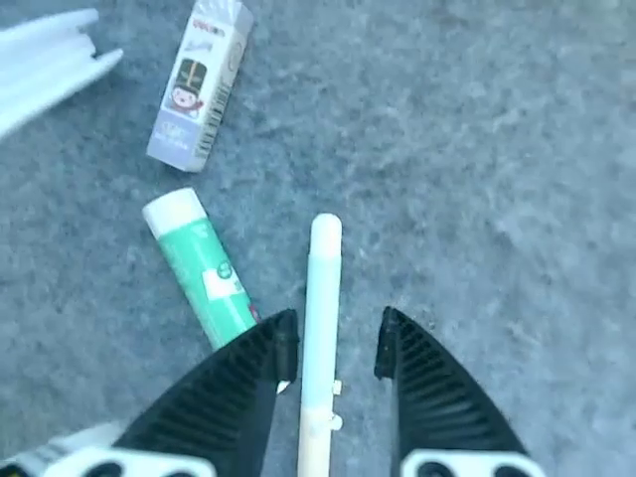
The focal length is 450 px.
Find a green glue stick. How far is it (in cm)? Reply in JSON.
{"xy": [204, 269], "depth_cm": 16.6}
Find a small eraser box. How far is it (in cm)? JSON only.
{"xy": [200, 83], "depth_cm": 16.2}
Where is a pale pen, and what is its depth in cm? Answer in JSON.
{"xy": [323, 288], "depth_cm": 16.4}
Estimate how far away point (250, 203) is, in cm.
17.4
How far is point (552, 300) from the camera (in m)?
0.16
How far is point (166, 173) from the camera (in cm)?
17.8
